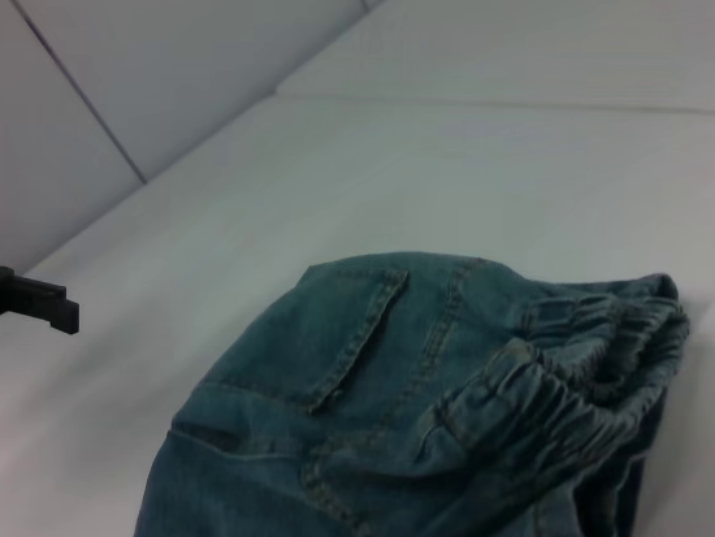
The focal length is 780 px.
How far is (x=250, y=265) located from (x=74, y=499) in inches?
9.17

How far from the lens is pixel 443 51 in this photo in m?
0.857

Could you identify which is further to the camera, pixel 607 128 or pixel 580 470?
pixel 607 128

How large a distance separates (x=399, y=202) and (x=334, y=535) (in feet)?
1.088

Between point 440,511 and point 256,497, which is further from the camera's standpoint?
point 256,497

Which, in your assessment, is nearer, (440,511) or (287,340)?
(440,511)

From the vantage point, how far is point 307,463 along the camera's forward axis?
1.168 ft

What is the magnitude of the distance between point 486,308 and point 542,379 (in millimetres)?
118

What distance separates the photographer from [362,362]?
0.440 m

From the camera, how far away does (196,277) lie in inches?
27.22

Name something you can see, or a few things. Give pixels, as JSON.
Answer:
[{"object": "shorts", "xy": [428, 406]}]

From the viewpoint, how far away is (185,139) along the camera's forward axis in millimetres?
997

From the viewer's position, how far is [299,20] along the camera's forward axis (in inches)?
41.39

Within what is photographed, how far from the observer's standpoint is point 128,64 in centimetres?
93.3

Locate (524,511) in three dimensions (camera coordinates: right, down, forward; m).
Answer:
(0.064, 0.094, 0.307)

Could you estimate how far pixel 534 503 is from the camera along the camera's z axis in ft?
0.996

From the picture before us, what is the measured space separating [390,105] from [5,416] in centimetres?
45.9

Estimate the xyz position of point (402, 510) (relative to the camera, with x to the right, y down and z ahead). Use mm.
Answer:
(19, 101, 330)
